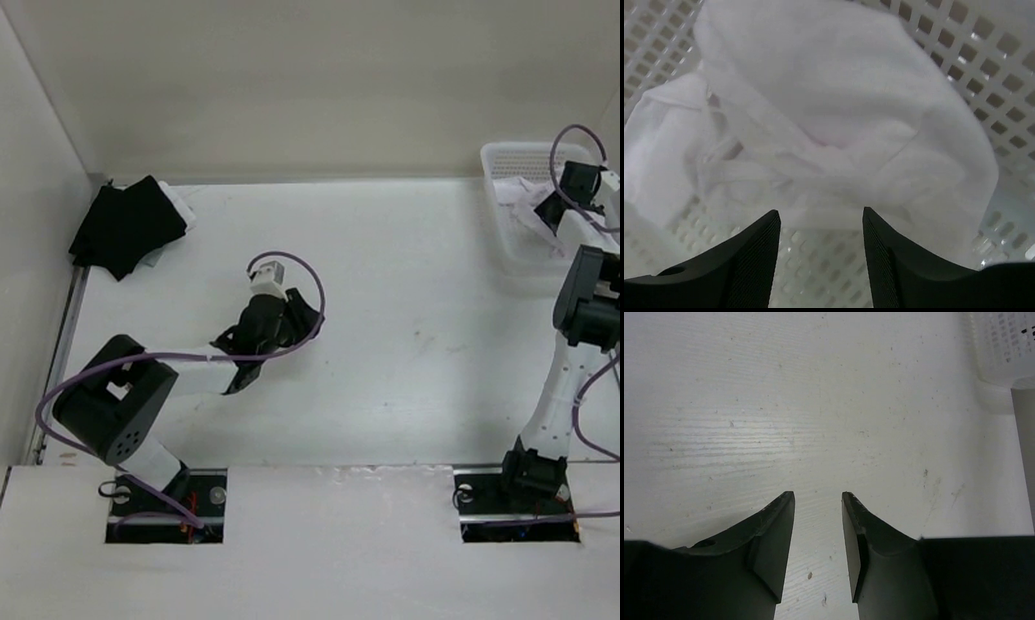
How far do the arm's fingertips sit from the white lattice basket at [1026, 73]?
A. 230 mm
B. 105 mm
B
